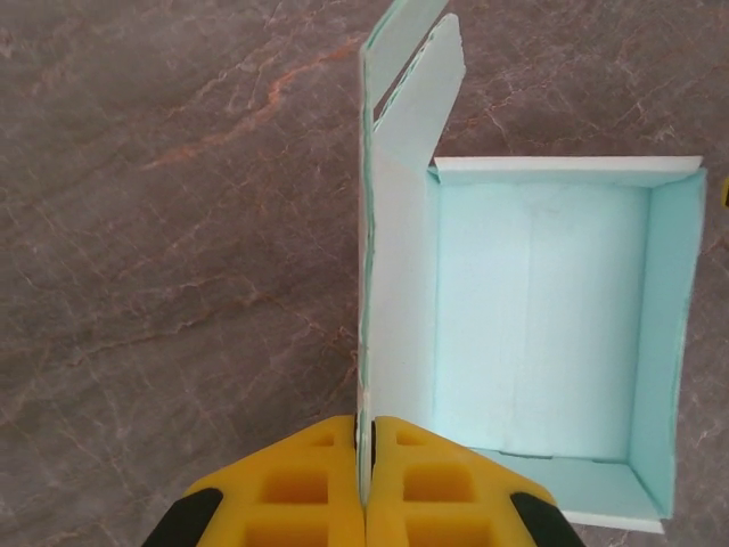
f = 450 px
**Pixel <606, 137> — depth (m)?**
0.348 metres.

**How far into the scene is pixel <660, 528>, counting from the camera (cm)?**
18.5 centimetres.

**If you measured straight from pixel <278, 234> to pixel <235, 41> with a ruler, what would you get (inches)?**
5.8 inches.

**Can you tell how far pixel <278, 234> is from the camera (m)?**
0.269 metres.

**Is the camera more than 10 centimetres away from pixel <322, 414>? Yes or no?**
Yes.

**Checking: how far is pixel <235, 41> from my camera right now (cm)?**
30.9 centimetres.

